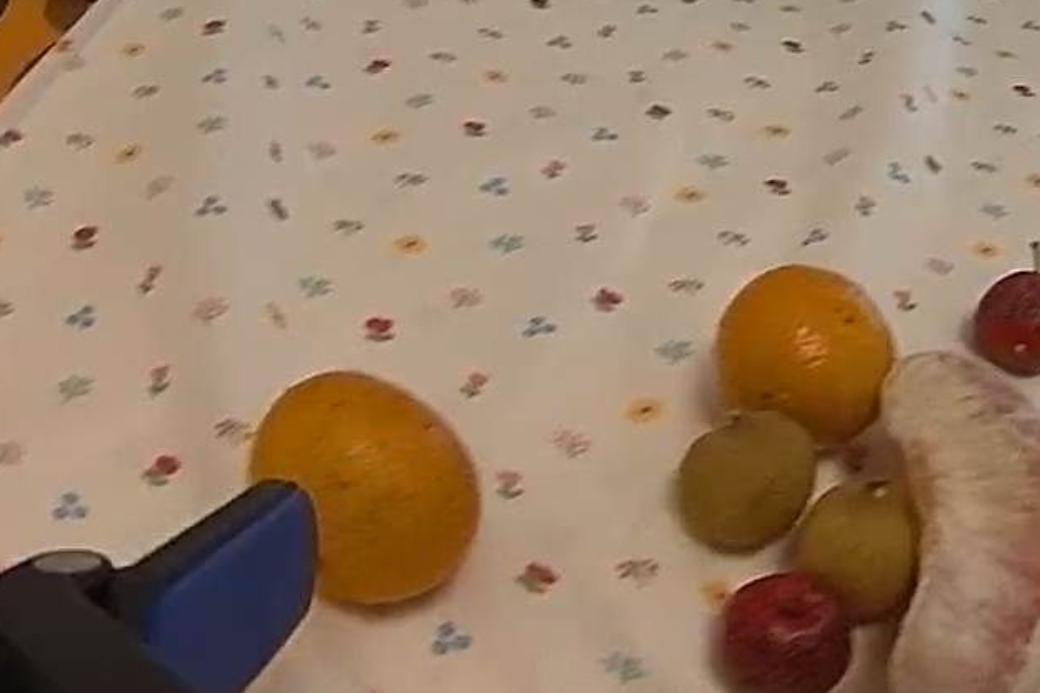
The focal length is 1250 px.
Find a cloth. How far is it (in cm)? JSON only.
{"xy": [457, 129], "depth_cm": 35.3}
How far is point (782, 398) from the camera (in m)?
0.26
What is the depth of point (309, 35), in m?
0.38
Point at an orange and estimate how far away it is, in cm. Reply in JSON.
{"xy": [392, 482], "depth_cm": 20.4}
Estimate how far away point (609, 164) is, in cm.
35.1
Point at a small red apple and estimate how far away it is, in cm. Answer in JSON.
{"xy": [780, 625], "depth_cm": 21.1}
